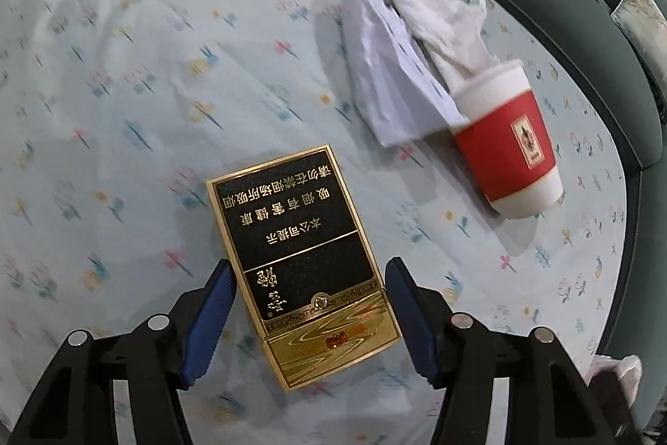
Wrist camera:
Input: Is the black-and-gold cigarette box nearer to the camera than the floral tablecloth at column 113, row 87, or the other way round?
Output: black-and-gold cigarette box
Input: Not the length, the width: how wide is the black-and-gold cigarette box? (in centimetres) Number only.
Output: 5.4
